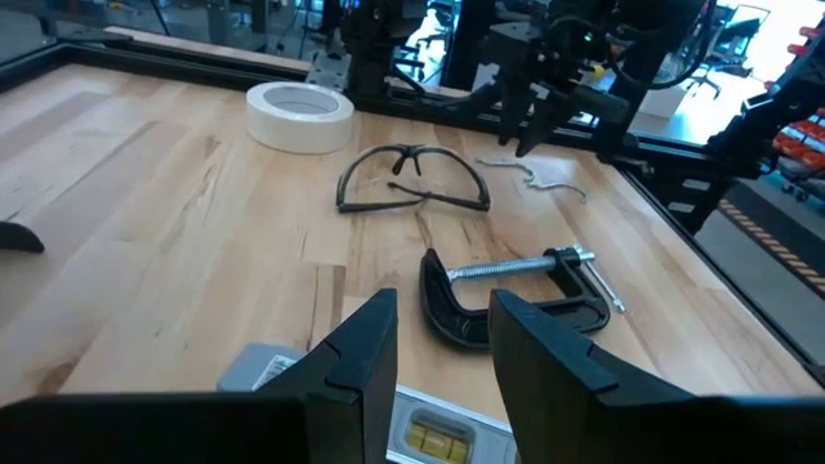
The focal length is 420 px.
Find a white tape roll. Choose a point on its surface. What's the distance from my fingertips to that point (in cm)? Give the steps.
Where the fingertips would meet: pixel (454, 309), depth ≈ 11.0 cm
White tape roll: pixel (299, 114), depth ≈ 43.0 cm
Ahead = object depth - fingertip depth = 43.0 - 11.0 = 32.0 cm
Right of the fingertips ≈ -13.0 cm
Down from the fingertips ≈ -14.5 cm
Distance = √(ahead² + right² + down²) = √(32.0² + (-13.0)² + (-14.5)²) = 37.5 cm
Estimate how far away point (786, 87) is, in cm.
58.8
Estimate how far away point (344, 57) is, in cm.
64.7
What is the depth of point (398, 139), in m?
0.522
